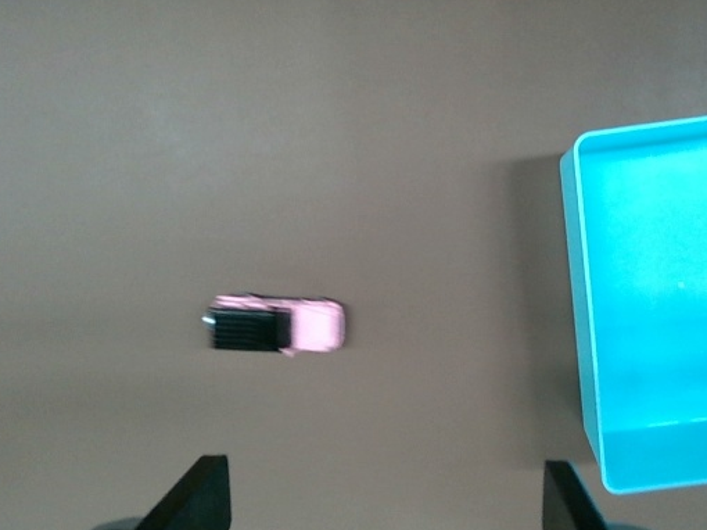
(1) How far forward until the jaws are level with the jeep located at (x=279, y=326)? No need to be exact.
Solution: 390 millimeters.
(2) Give the distance from the end effector fingertips to the bin located at (x=580, y=300). No need to be exact.
Solution: 384 millimeters.
(3) How far to the side of the end effector does the jeep located at (x=279, y=326) lie? No need to be exact.
Solution: Left: 137 millimeters.
